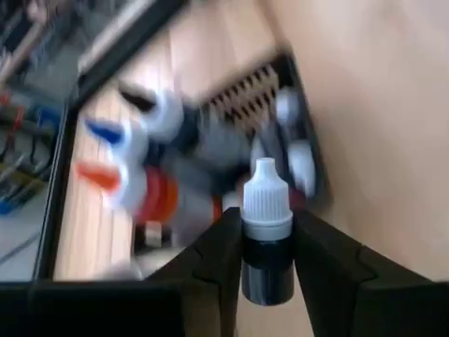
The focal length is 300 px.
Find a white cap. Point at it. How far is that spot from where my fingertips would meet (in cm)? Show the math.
Where the fingertips would meet: at (268, 224), depth ≈ 11.0 cm
White cap: at (266, 205), depth ≈ 9.4 cm
Forward = object depth - fingertip depth = 9.4 - 11.0 = -1.6 cm
Right of the fingertips ≈ -0.2 cm
Down from the fingertips ≈ -0.8 cm
Distance = sqrt(forward^2 + right^2 + down^2) = sqrt((-1.6)^2 + (-0.2)^2 + (-0.8)^2) = 1.8 cm
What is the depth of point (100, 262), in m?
0.34
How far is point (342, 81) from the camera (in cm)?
22.8
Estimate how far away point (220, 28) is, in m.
0.36
